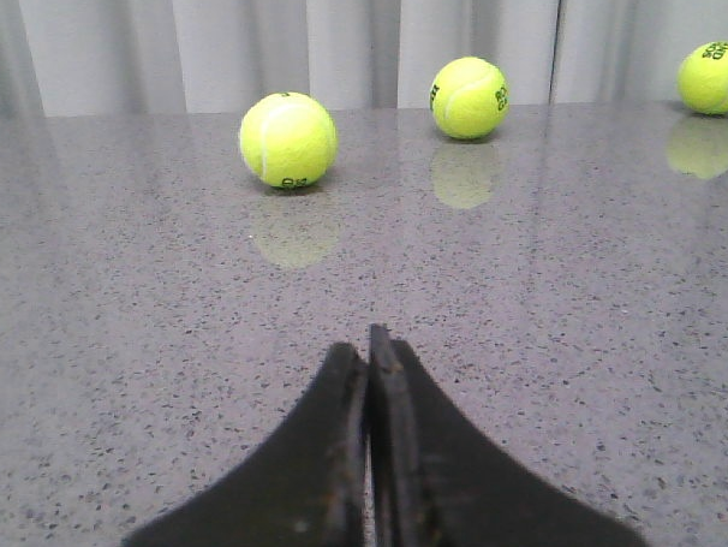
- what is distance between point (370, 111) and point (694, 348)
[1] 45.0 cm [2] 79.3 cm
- [1] 45.0 cm
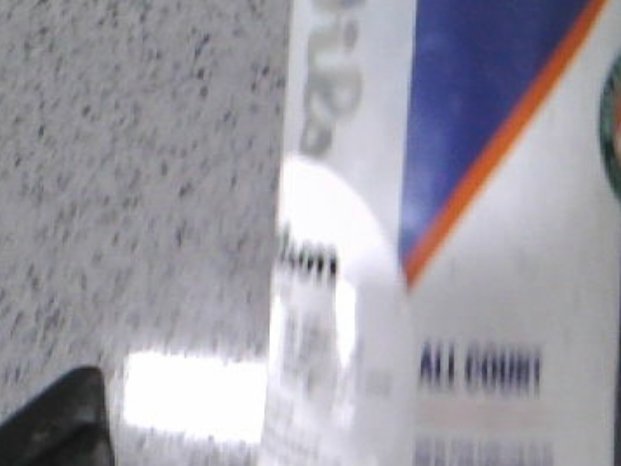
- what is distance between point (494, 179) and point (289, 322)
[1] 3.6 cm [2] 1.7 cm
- [1] 3.6 cm
